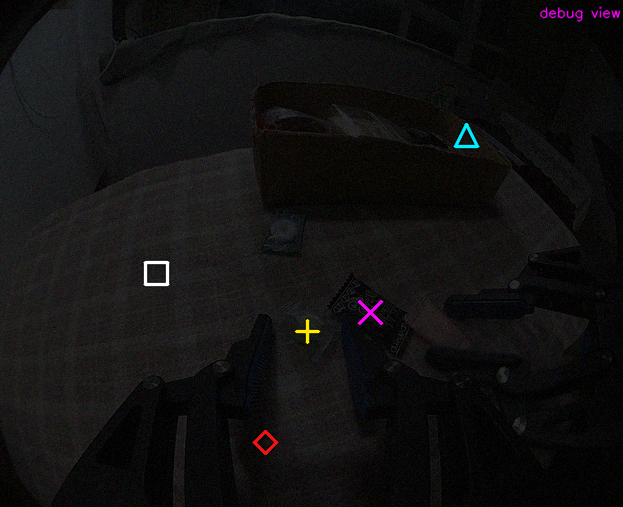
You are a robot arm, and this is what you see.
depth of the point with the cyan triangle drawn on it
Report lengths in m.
By my estimate, the point with the cyan triangle drawn on it is 0.229 metres from the camera.
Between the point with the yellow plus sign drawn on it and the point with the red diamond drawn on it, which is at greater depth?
Comparing the point with the yellow plus sign drawn on it with the point with the red diamond drawn on it, the object at greater depth is the point with the yellow plus sign drawn on it.
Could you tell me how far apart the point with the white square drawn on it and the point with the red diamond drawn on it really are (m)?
Going straight from the point with the white square drawn on it to the point with the red diamond drawn on it covers 0.124 metres.
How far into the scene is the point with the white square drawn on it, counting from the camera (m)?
The camera is separated from the point with the white square drawn on it by 0.140 metres.
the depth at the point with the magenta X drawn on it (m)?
The camera is separated from the point with the magenta X drawn on it by 0.127 metres.
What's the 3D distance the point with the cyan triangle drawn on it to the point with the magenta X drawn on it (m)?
The point with the cyan triangle drawn on it and the point with the magenta X drawn on it are 0.276 metres apart.
